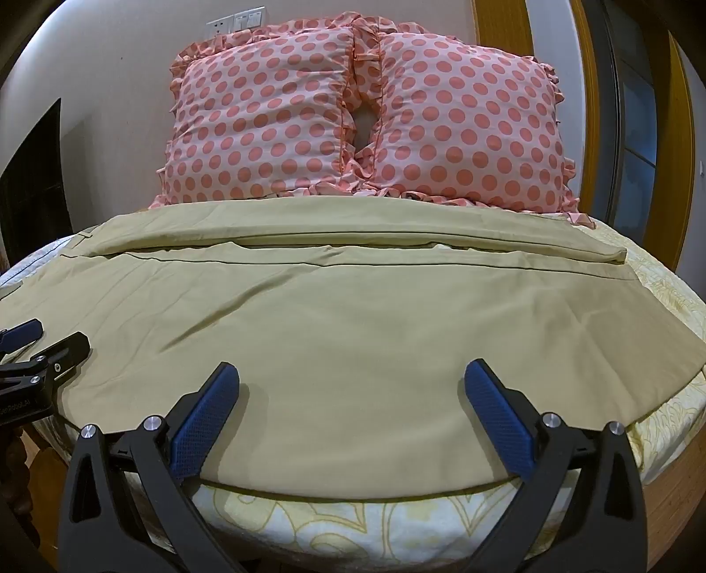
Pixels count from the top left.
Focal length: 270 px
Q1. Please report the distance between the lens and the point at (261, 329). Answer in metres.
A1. The point at (261, 329) sits about 0.140 metres away.

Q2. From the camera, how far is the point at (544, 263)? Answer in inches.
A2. Somewhere near 7.9 inches.

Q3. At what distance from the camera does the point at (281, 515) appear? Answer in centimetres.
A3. It's 6.2 centimetres away.

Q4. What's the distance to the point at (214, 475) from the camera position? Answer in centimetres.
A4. Roughly 6.9 centimetres from the viewpoint.

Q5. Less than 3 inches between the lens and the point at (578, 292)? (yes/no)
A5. no

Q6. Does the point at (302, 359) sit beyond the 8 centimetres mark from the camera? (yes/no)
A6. yes

